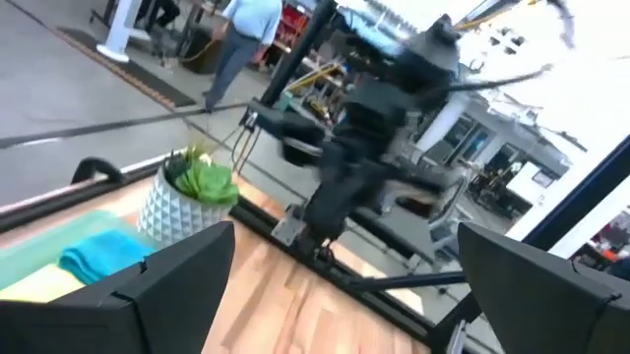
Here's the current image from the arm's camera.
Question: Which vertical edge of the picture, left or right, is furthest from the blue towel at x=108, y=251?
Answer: right

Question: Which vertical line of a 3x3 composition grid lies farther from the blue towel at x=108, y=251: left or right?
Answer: right

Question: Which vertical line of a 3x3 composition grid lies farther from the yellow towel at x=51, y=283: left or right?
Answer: right

